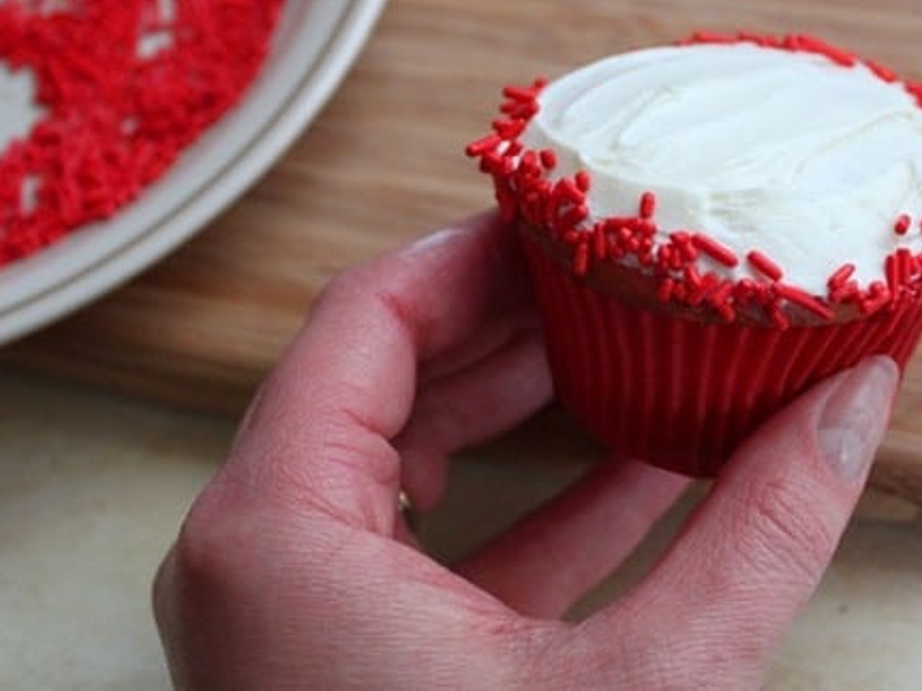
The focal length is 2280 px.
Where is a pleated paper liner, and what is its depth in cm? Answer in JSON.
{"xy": [689, 366], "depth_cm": 32.5}
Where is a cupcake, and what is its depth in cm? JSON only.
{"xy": [728, 232], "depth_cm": 30.8}
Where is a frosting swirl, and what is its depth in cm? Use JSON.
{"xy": [754, 152], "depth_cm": 31.3}
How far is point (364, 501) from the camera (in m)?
0.32
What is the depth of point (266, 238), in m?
0.41
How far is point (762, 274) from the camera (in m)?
0.31
